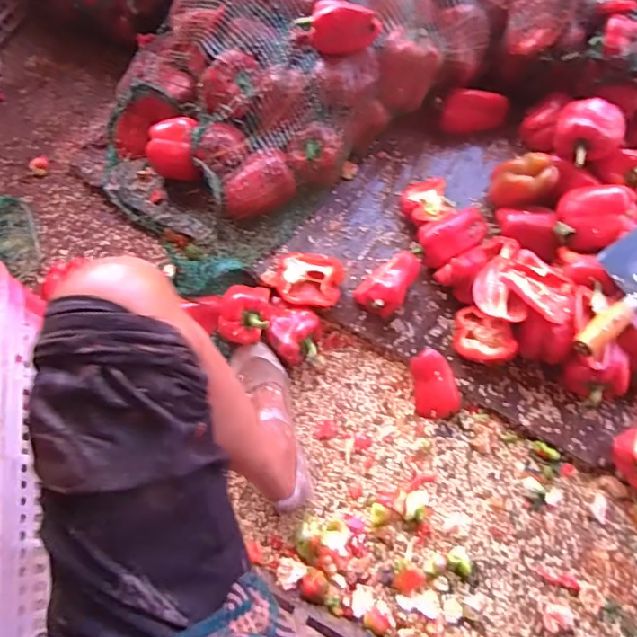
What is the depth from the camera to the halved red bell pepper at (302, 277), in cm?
82.3
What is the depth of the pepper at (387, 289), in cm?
80.1
